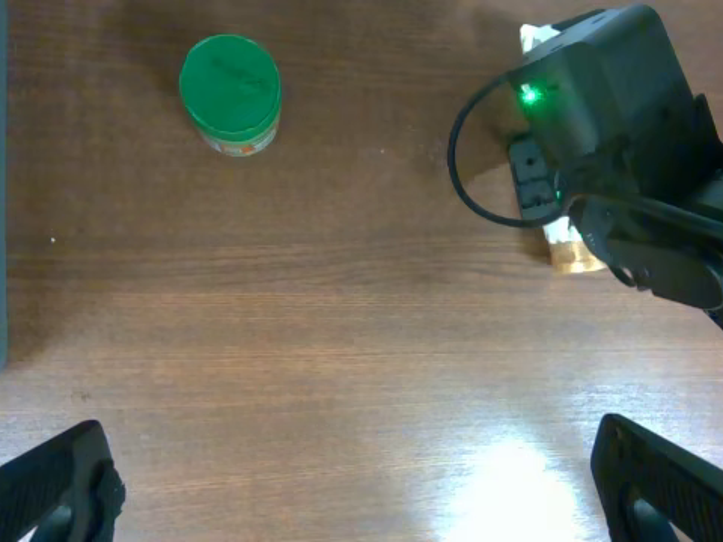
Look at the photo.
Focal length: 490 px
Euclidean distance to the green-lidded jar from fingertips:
29.2 cm
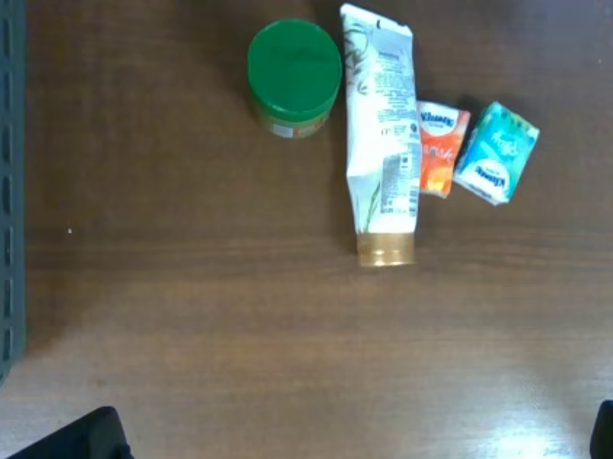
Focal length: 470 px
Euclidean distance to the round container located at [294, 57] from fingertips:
29.5 cm
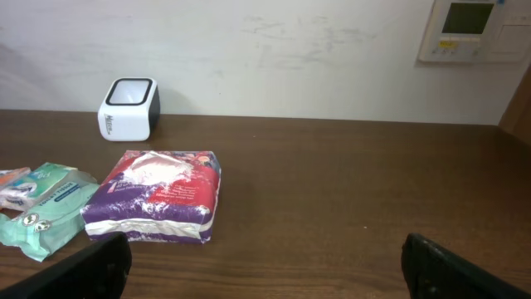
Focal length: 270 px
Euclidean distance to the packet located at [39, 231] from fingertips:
28.4 cm
